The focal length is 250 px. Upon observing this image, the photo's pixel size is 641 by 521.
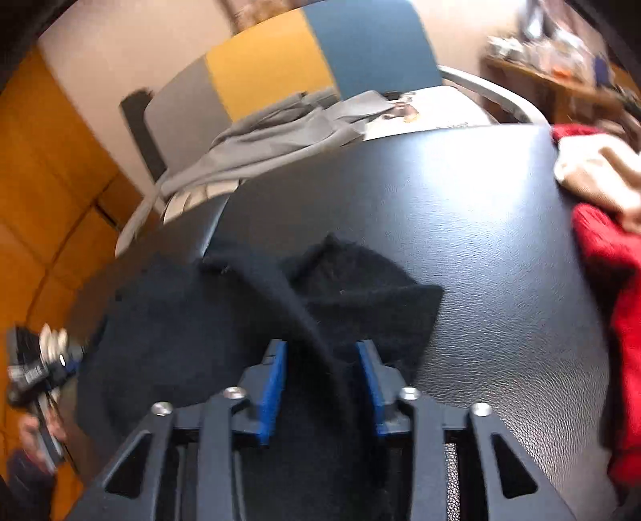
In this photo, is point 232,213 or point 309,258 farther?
point 232,213

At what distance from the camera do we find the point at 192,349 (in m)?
0.183

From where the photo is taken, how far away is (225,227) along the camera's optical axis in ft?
1.045

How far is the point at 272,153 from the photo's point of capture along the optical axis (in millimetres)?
584

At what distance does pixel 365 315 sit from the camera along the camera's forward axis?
6.25 inches

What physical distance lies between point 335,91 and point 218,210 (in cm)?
57.8

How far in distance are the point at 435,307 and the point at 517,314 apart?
0.064 meters

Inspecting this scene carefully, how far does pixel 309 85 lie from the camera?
621 mm

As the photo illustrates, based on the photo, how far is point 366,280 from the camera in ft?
0.588

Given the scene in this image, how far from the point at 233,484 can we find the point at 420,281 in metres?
0.171

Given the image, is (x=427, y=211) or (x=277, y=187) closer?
(x=427, y=211)

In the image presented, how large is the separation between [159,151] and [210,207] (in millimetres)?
780

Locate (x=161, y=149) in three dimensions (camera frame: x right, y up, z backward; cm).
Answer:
(-67.5, 56.2, -77.7)

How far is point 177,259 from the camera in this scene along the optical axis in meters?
0.326

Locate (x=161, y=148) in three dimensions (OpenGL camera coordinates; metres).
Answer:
(-0.679, 0.565, -0.777)

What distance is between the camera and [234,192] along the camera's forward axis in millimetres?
375

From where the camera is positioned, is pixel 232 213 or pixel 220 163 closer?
pixel 232 213
